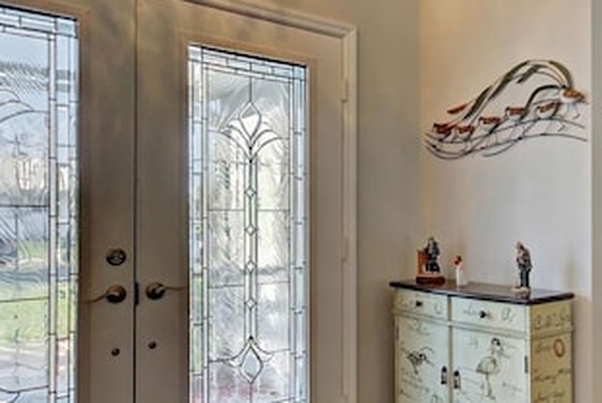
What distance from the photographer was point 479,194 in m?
2.98

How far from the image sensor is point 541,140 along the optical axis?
2.62 m

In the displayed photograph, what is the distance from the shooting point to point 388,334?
10.6ft

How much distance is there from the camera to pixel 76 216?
251 centimetres

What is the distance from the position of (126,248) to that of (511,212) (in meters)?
1.74

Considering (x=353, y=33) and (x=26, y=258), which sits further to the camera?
(x=353, y=33)

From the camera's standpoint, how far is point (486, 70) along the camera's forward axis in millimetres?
2945

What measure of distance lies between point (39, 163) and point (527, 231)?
2077mm

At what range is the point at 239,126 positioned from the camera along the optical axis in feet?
9.32

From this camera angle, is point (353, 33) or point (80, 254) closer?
point (80, 254)

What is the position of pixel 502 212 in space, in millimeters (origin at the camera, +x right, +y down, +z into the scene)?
(1015, 54, 2844)

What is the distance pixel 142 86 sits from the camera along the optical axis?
2.63m

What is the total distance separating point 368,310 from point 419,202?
683 mm

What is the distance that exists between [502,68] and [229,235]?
61.4 inches

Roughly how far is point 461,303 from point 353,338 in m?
0.71

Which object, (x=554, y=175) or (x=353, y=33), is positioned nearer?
(x=554, y=175)

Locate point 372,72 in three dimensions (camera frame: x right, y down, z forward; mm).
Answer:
(403, -704, 3204)

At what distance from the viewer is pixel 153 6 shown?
2.66 meters

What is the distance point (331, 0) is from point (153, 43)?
0.95 metres

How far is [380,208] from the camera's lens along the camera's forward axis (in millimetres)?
3220

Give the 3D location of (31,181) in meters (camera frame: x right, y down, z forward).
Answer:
(-0.97, -0.08, 2.45)
